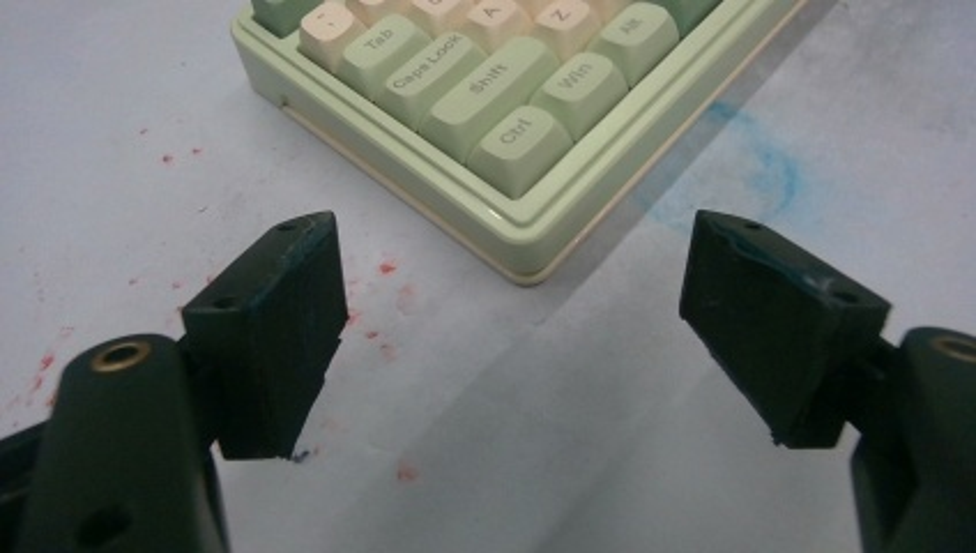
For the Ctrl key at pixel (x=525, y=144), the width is 2 centimeters.
